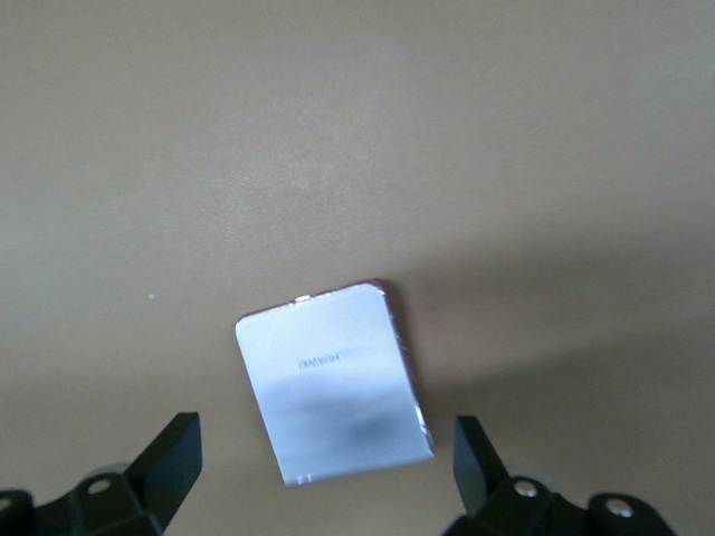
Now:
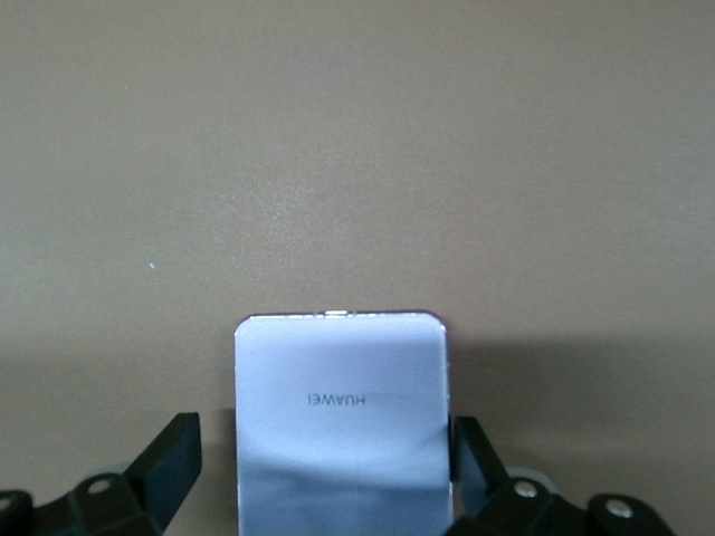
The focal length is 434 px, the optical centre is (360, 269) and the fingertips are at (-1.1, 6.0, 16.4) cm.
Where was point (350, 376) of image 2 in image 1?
[323, 342]
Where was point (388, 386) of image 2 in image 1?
[352, 343]
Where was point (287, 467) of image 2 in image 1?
[300, 423]
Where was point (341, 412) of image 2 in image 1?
[324, 369]
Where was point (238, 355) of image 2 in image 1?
[242, 348]
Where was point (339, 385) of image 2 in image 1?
[317, 350]
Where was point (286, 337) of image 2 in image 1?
[271, 326]
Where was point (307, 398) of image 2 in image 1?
[298, 364]
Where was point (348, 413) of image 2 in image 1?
[329, 369]
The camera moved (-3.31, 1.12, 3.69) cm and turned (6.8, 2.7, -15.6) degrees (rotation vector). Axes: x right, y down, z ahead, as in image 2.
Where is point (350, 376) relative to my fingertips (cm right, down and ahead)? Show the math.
In image 1: (323, 342)
Lens distortion: small
Without the rotation = (323, 342) rotated by (-6.8, -2.7, 15.6) degrees = (275, 380)
Parallax in x = 275 - 350 = -75 px
Pixels from centre = 275 - 360 = -85 px
Depth = (focal length * move right - pixels from centre * move ahead) / parallax = (434 * (-3.31) - (-85) * 3.69) / (-75) = (-1436.54 - (-313.65)) / (-75) = -1122.89 / (-75) = 15.0 cm
Right of the camera = (x - centre x) * depth / focal length = (350 - 360) * 15.0 / 434 = -0.3 cm
Down from the camera = (y - centre y) * depth / focal length = (376 - 269) * 15.0 / 434 = 3.7 cm
Offset = (right, down, depth) - fingertips = (-0.3, 3.7, 15.0) - (-1.1, 6.0, 16.4) = (0.8, -2.3, -1.4) cm
Between the fingers? no
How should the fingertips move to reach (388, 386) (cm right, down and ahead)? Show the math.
In image 1: (352, 343)
Lens distortion: small
Without the rotation = (352, 343) rotated by (-6.8, -2.7, 15.6) degrees = (304, 389)
Parallax in x = 304 - 388 = -84 px
Pixels from centre = 304 - 360 = -56 px
Depth = (focal length * move right - pixels from centre * move ahead) / parallax = (434 * (-3.31) - (-56) * 3.69) / (-84) = (-1436.54 - (-206.64)) / (-84) = -1229.9 / (-84) = 14.6 cm
Right of the camera = (x - centre x) * depth / focal length = (388 - 360) * 14.6 / 434 = 0.9 cm
Down from the camera = (y - centre y) * depth / focal length = (386 - 269) * 14.6 / 434 = 3.9 cm
Offset = (right, down, depth) - fingertips = (0.9, 3.9, 14.6) - (-1.1, 6.0, 16.4) = (2.0, -2.1, -1.8) cm
Between the fingers? no
